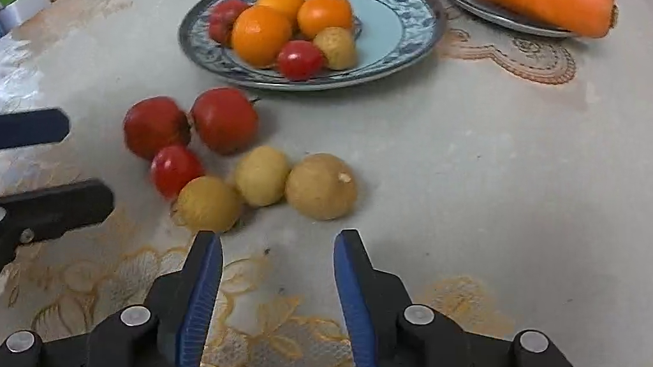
If you were moving the small red fruit at <153, 125> instead, would you move it left or right, as the camera sees it, to put it dead centre? right
Which direction, left or right as seen in the image, should the cherry tomato at <302, 58> be nudged to get it farther from the small red fruit at <153, 125>? right
